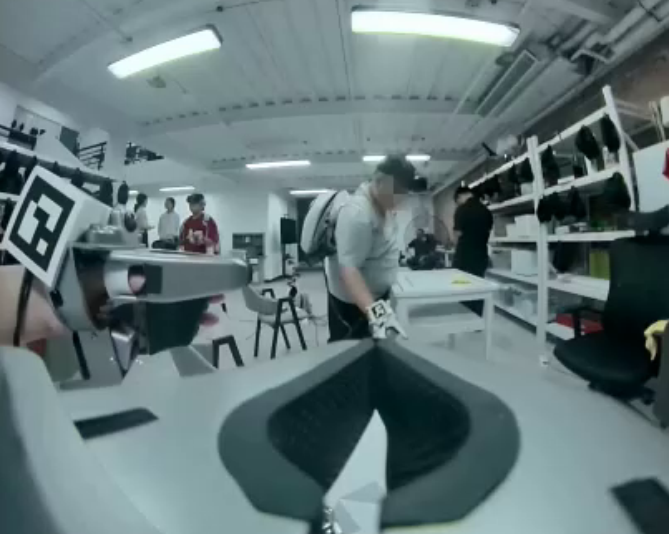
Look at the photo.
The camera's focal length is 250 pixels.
**Question:** between the spot at (311, 106) and the spot at (566, 140) which is further from camera
**Answer:** It would be the spot at (311, 106).

**Question:** Where along the depth axis is the spot at (522, 178), counting from the camera? A rough figure will do.
**Answer:** 2.0 meters or so.

**Question:** Next: the spot at (324, 176) or the spot at (468, 347), which is closer to the camera?
**Answer:** The spot at (468, 347) is the nearer one.

**Question:** Could you work out the distance between the spot at (522, 178) and the spot at (311, 106)? A rough figure will do.
**Answer:** Around 2.7 meters, point to point.

